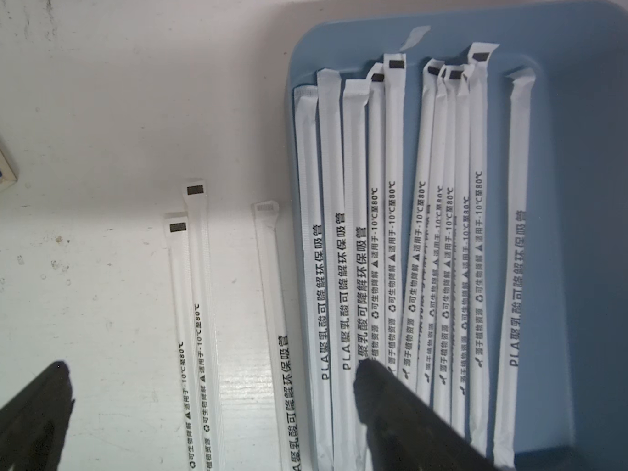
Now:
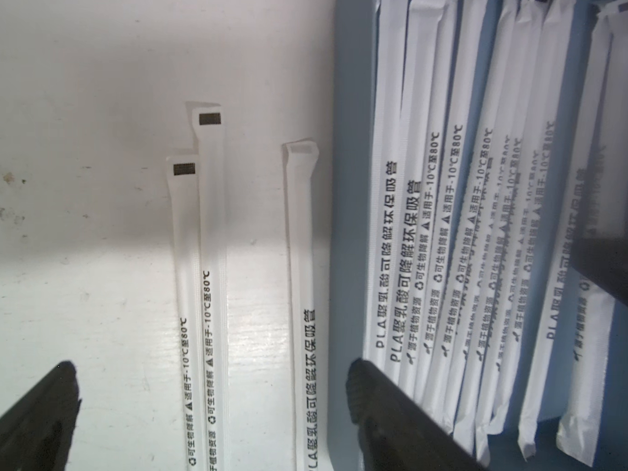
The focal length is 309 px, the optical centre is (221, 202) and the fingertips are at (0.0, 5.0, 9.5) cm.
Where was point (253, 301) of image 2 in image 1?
[237, 329]
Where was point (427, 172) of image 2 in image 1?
[371, 220]
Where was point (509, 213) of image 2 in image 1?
[451, 250]
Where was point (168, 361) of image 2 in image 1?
[171, 378]
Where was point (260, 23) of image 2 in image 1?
[229, 119]
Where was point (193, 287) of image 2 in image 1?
[187, 316]
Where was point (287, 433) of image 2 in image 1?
[273, 445]
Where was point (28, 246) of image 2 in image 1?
[71, 288]
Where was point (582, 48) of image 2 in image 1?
[503, 110]
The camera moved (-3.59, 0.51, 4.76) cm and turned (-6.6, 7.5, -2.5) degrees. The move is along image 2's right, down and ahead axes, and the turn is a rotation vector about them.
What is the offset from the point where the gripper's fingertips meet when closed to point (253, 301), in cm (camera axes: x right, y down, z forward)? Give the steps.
In image 1: (237, 329)
Lens distortion: small
With the camera's turn undone = (237, 329) rotated by (6.6, -7.5, 2.5) degrees = (192, 289)
Parallax in x = 192 - 253 = -61 px
Pixels from centre = 192 - 221 = -29 px
Depth = (focal length * move right - pixels from centre * move ahead) / parallax = (309 * (-3.59) - (-29) * 4.76) / (-61) = (-1109.31 - (-138.04)) / (-61) = -971.27 / (-61) = 15.9 cm
Right of the camera ~ 1.6 cm
Down from the camera ~ 4.8 cm
Offset = (right, down, depth) - fingertips = (1.6, 4.8, 15.9) - (0.0, 5.0, 9.5) = (1.6, -0.2, 6.4) cm
Between the fingers? no
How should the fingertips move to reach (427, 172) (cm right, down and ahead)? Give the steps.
In image 1: (371, 220)
Lens distortion: small
With the camera's turn undone = (371, 220) rotated by (6.6, -7.5, 2.5) degrees = (323, 190)
Parallax in x = 323 - 427 = -104 px
Pixels from centre = 323 - 221 = 102 px
Depth = (focal length * move right - pixels from centre * move ahead) / parallax = (309 * (-3.59) - 102 * 4.76) / (-104) = (-1109.31 - 485.52) / (-104) = -1594.83 / (-104) = 15.3 cm
Right of the camera = (x - centre x) * depth / focal length = (427 - 221) * 15.3 / 309 = 10.2 cm
Down from the camera = (y - centre y) * depth / focal length = (172 - 202) * 15.3 / 309 = -1.5 cm
Offset = (right, down, depth) - fingertips = (10.2, -1.5, 15.3) - (0.0, 5.0, 9.5) = (10.2, -6.5, 5.8) cm
Between the fingers? no
